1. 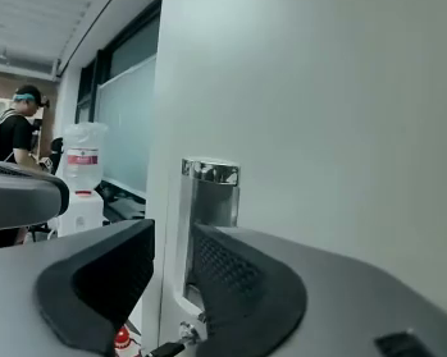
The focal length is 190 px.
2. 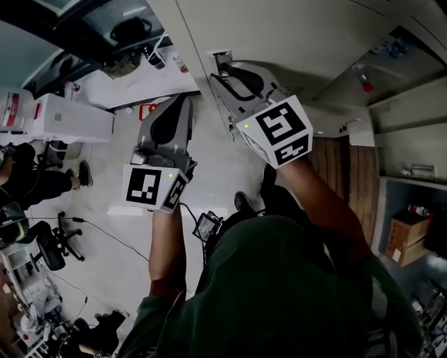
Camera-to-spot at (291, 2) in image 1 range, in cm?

7.3 centimeters

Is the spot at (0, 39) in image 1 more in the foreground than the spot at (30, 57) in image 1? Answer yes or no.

yes

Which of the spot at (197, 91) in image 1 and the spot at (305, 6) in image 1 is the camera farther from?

the spot at (197, 91) in image 1

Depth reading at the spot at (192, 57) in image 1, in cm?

11.3 centimeters

